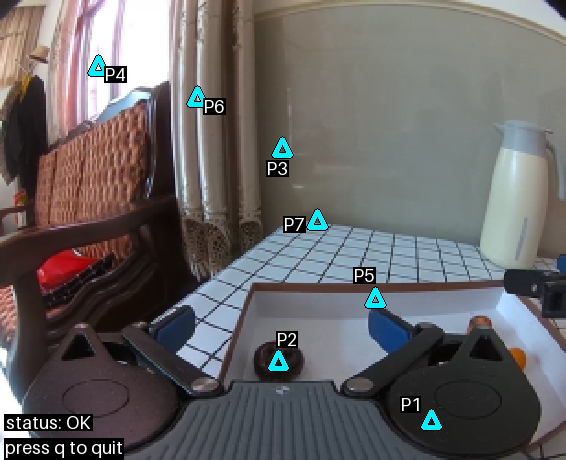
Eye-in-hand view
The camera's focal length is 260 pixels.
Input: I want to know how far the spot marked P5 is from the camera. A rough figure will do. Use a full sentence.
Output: The spot marked P5 is at a depth of 28 centimetres.
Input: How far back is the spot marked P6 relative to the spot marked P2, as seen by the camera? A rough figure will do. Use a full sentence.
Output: How much farther the spot marked P6 is than the spot marked P2 from the camera: 29 centimetres.
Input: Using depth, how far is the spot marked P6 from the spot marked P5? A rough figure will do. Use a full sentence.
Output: The spot marked P5 lies at a distance from the spot marked P6 of about 53 centimetres.
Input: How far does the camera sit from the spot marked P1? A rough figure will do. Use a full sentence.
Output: The range from the camera to the spot marked P1 is 4 centimetres.
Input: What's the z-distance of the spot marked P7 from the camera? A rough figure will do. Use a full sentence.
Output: Looking through the camera, the spot marked P7 is about 65 centimetres away.
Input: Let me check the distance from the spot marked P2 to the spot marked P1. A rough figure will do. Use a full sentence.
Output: Going straight from the spot marked P2 to the spot marked P1 covers 18 centimetres.
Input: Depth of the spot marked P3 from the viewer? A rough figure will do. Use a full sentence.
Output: The spot marked P3 appears at a camera distance of 62 centimetres.
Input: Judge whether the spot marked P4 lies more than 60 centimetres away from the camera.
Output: Yes
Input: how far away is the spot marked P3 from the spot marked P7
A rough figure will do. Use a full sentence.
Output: Taking depth into account, the spot marked P7 and the spot marked P3 are 20 centimetres apart.
